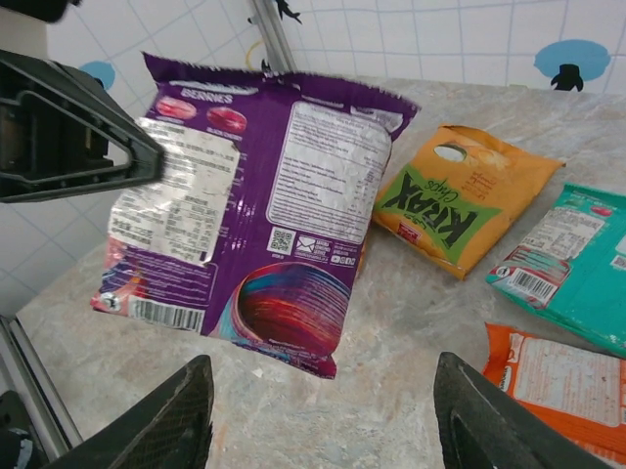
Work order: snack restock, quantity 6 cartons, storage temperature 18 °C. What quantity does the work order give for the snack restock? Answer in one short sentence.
The work order gives a quantity of 6 cartons.

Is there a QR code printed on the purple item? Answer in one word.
Yes

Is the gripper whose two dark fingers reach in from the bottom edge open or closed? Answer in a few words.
It is open.

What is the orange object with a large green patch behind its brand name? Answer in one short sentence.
It is a packet of Krax chips.

So how far away from us is the teal packet located at [572, 264] in this picture in cm?
32.5

Could you tell me how far apart the orange packet located at [567, 386] and point [403, 21] really are in cm?
59.1

